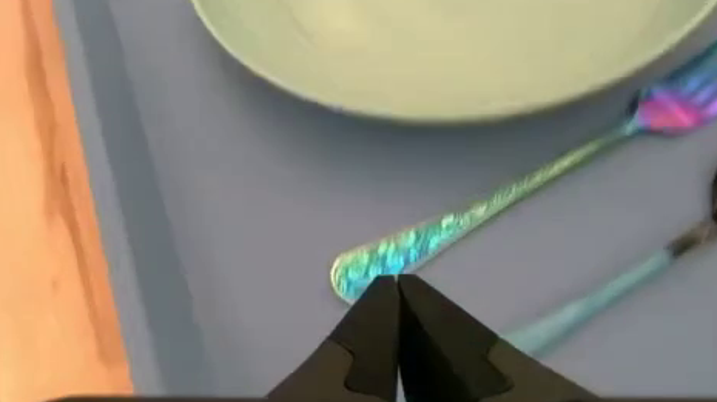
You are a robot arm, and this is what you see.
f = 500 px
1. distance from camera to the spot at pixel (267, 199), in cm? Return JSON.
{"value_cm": 20.9}
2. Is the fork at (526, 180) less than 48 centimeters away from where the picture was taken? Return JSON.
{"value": true}
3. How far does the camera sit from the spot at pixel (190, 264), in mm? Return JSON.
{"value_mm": 200}
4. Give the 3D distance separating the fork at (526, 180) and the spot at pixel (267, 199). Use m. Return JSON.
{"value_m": 0.105}
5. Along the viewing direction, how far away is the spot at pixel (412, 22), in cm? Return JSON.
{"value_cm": 23.4}
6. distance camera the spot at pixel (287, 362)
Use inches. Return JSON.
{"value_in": 7.1}
